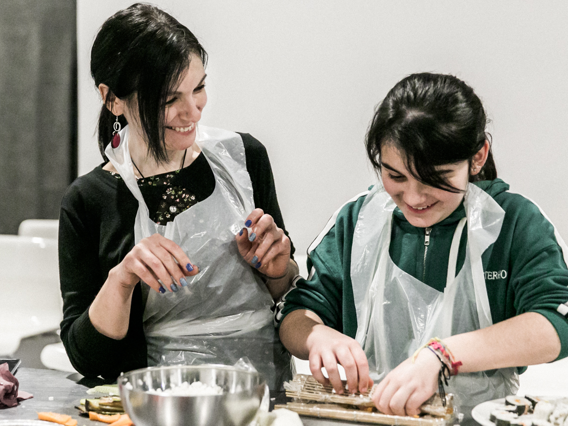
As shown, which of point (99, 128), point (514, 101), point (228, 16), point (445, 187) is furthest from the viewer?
point (228, 16)

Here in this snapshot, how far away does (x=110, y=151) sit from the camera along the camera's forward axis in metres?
1.40

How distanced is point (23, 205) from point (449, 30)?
98.7 inches

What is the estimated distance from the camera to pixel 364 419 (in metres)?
0.96

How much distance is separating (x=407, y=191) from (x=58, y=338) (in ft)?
7.70

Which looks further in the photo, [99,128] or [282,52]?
[282,52]

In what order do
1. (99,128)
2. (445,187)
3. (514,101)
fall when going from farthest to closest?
(514,101) > (99,128) > (445,187)

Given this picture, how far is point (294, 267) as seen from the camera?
1.46m

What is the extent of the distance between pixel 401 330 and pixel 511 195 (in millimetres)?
368

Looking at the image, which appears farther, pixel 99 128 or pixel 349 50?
pixel 349 50

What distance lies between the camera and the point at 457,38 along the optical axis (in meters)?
2.46

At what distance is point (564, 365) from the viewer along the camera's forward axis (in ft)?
7.24

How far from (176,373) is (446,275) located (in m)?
0.61

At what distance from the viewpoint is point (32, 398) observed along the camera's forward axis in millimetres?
1128

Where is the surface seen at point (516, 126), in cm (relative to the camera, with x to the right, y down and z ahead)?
(93, -34, 239)

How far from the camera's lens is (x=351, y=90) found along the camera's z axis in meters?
2.65

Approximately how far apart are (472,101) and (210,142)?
618mm

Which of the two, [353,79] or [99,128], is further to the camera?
[353,79]

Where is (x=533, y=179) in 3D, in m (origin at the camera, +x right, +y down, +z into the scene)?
(0.99, -0.13, 2.38)

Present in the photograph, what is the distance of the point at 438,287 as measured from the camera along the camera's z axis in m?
1.26

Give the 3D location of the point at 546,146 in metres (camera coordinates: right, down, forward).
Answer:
(1.03, -0.26, 2.36)

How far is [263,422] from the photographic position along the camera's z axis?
91cm

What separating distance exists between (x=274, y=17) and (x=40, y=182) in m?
1.68
